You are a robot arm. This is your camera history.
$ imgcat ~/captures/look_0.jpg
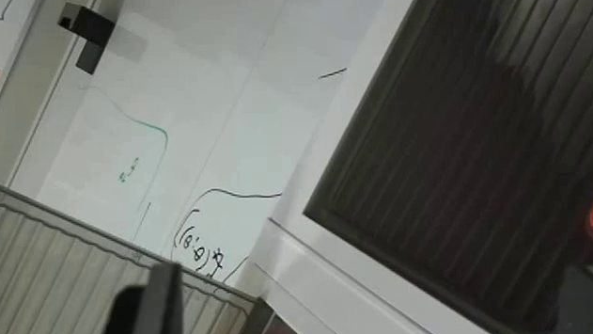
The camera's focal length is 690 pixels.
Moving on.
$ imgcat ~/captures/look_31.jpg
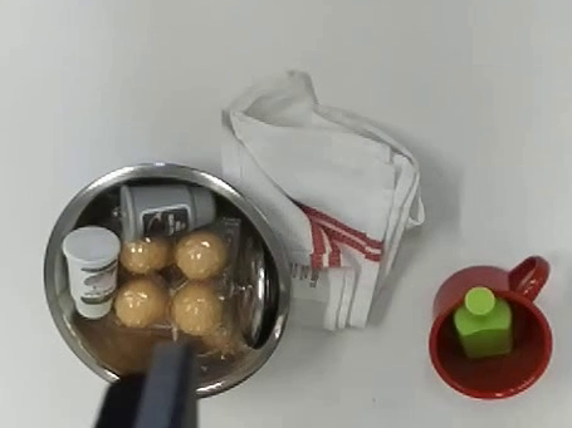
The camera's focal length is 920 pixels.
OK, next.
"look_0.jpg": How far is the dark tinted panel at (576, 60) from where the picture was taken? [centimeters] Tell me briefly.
33.2cm from the camera.
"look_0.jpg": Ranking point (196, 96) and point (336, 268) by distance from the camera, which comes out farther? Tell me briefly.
Point (196, 96), it's more distant.
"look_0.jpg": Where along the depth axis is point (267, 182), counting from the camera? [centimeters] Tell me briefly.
Its depth is about 112.2cm.
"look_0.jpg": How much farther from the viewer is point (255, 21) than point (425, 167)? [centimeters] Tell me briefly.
Roughly 101.4cm.
